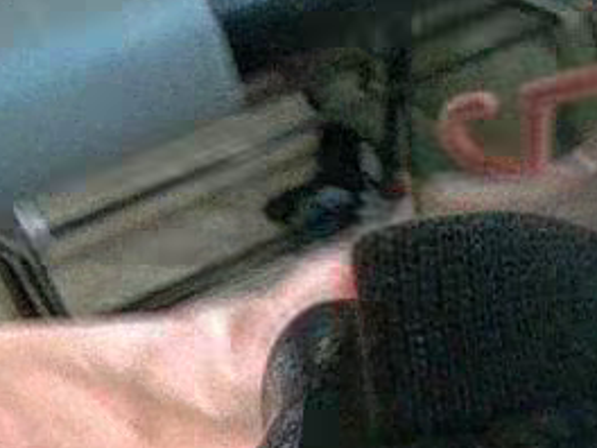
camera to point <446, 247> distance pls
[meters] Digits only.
0.062
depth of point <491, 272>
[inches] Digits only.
2.4
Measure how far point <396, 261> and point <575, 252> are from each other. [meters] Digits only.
0.012
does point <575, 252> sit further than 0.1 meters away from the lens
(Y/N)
N
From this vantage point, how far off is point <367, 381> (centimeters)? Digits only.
6.2
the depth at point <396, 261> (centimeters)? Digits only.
6.3
